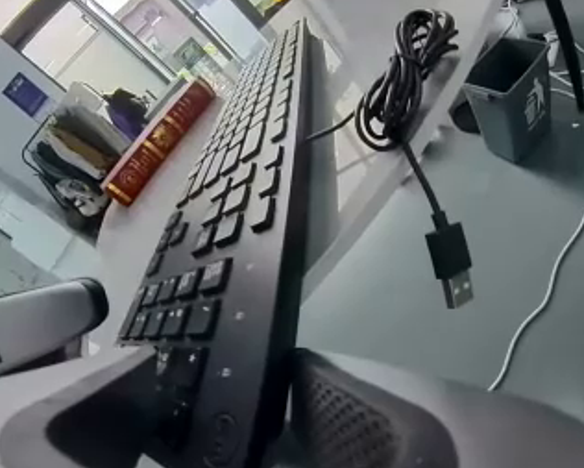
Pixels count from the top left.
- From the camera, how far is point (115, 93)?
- 231 centimetres
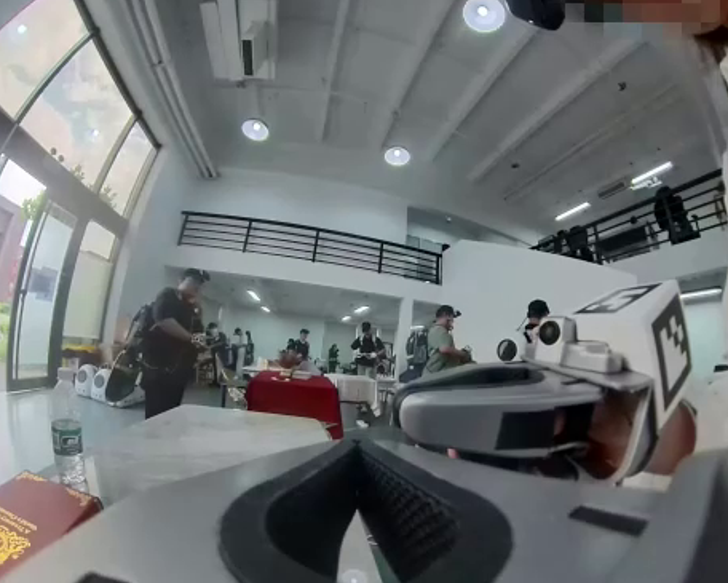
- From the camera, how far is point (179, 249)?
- 465 centimetres
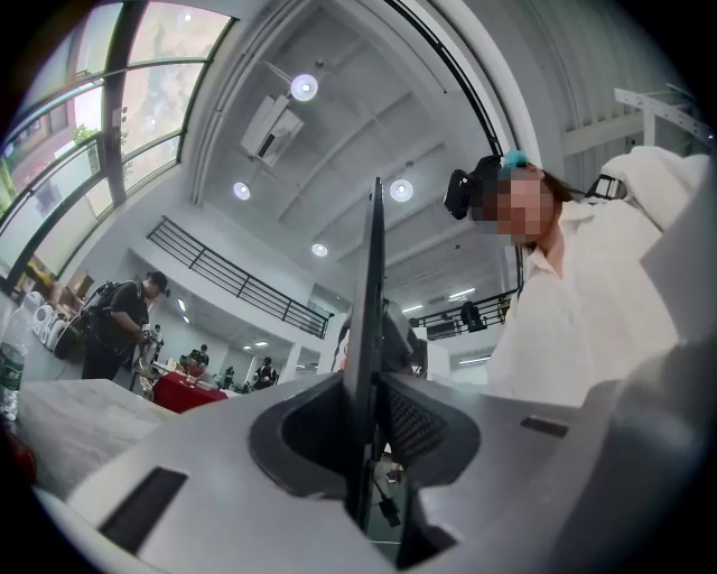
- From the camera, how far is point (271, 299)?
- 523 centimetres
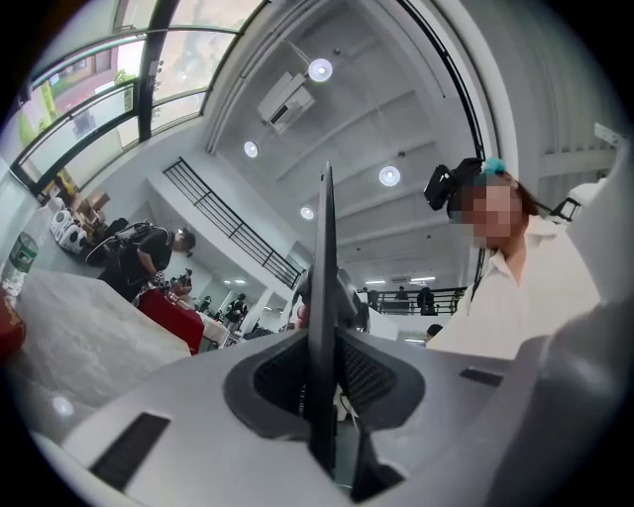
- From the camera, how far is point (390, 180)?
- 356 centimetres
